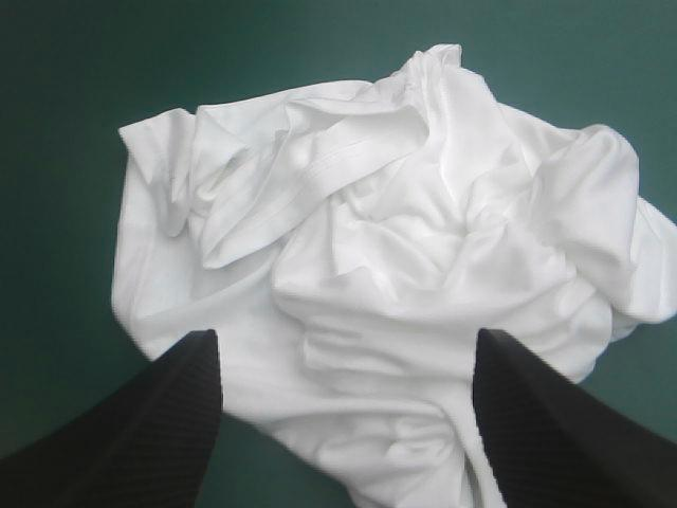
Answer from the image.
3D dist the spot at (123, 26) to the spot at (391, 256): 11 inches.
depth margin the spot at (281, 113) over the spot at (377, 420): 3 inches.
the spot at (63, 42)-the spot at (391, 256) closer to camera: The spot at (391, 256).
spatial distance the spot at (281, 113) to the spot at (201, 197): 3 inches.
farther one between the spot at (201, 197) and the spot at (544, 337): The spot at (201, 197).
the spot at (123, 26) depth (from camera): 16 inches.
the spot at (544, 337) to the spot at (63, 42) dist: 16 inches.
